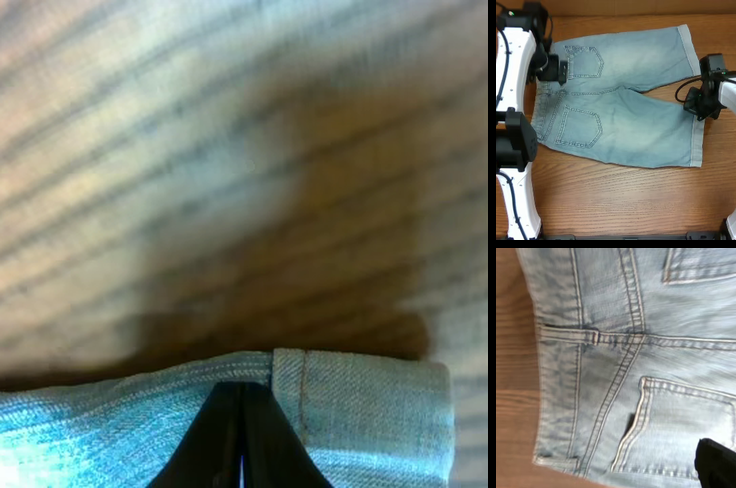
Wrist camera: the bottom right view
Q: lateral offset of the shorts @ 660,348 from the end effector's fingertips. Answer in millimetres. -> 64 mm right.
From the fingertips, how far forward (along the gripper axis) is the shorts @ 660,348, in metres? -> 0.12 m.
